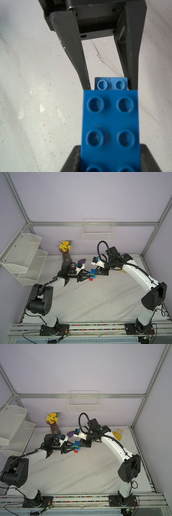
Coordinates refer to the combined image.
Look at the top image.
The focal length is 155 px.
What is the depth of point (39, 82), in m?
0.36
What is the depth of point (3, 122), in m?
0.34
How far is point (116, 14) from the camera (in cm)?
15.8
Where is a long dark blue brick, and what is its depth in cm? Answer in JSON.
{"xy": [110, 136], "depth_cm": 7.9}
